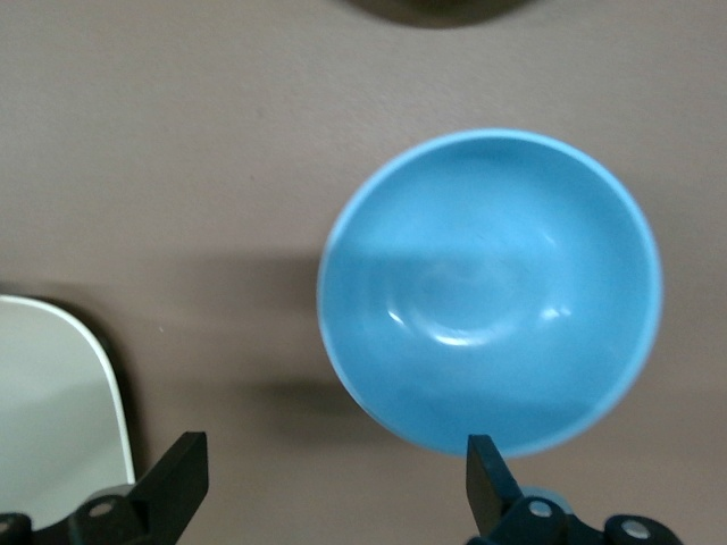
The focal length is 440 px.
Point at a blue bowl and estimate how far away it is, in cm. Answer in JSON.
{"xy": [491, 271], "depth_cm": 22.0}
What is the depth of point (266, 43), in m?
0.211
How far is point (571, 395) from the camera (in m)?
0.194
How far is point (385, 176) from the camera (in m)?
0.173
